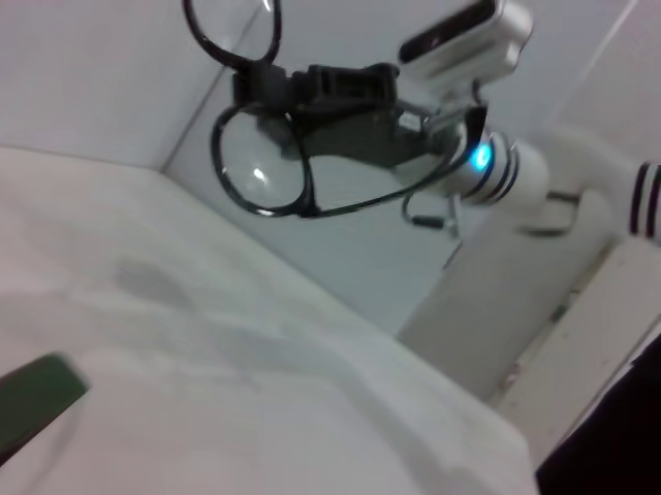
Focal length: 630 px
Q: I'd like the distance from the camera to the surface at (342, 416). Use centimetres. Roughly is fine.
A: approximately 50 centimetres
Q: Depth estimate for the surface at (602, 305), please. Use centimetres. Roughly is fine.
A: approximately 169 centimetres
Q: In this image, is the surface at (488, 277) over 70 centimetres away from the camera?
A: yes
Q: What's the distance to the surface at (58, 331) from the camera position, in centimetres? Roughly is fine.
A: approximately 37 centimetres
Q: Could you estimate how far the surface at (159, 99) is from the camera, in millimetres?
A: approximately 751 millimetres
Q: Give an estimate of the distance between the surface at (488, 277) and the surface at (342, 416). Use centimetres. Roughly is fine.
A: approximately 130 centimetres
